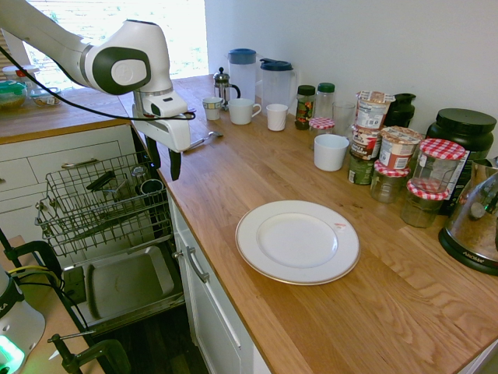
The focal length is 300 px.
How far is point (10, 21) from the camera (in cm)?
48.8
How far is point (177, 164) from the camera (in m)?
0.74
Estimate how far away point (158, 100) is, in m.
0.64
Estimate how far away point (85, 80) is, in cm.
58.5
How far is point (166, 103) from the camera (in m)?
0.64
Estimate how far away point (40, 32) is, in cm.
54.2
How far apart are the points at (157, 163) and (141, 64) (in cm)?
28.9
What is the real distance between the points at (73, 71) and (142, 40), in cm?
15.0
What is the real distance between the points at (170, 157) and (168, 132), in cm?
7.3
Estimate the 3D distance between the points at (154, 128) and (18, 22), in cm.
29.6
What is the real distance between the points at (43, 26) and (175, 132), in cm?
28.9
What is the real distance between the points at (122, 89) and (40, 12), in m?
0.18
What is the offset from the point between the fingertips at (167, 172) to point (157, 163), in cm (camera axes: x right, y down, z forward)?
-3.1, -2.6, 1.5
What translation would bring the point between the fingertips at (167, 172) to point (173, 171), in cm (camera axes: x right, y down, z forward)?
2.9, -0.1, -5.2
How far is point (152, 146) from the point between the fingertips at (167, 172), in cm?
7.5
